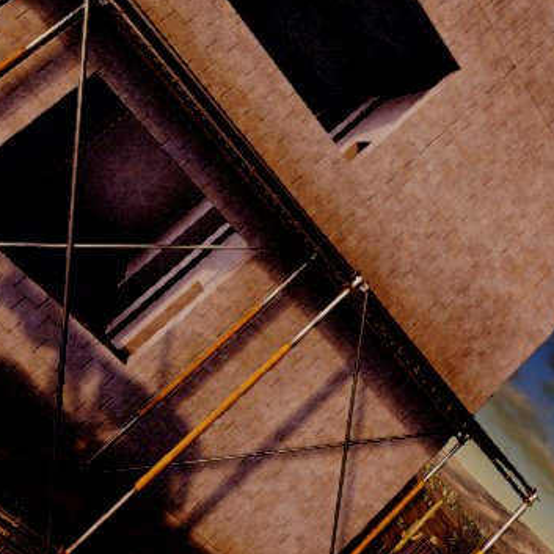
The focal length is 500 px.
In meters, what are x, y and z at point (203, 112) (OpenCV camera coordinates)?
(-0.67, -1.54, 4.60)

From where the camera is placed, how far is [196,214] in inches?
643

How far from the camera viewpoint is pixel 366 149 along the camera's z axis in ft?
23.1

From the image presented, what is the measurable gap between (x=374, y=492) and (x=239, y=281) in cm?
410

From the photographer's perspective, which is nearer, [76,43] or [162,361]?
[76,43]

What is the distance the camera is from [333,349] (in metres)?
7.42

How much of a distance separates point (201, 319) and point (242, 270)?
837 millimetres

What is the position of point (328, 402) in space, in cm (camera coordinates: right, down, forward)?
(79, 183, 759)

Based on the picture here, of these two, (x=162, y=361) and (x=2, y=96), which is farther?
(x=162, y=361)

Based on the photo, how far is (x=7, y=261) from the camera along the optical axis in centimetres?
616

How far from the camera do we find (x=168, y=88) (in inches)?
241

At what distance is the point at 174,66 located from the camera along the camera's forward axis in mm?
5037

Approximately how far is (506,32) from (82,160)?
1420cm

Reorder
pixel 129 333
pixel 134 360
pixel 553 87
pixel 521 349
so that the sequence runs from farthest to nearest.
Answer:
pixel 129 333 → pixel 521 349 → pixel 553 87 → pixel 134 360

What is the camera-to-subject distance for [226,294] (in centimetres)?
686

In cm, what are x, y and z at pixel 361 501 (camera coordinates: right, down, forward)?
(136, 348, 812)

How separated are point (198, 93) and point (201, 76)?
1260 millimetres

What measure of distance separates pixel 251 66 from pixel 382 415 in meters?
5.44

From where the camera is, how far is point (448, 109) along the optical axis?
700 centimetres

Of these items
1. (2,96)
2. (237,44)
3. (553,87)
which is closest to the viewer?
(2,96)

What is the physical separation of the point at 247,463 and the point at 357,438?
5.56ft

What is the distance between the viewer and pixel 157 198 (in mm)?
17957

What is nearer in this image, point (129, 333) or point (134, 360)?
point (134, 360)
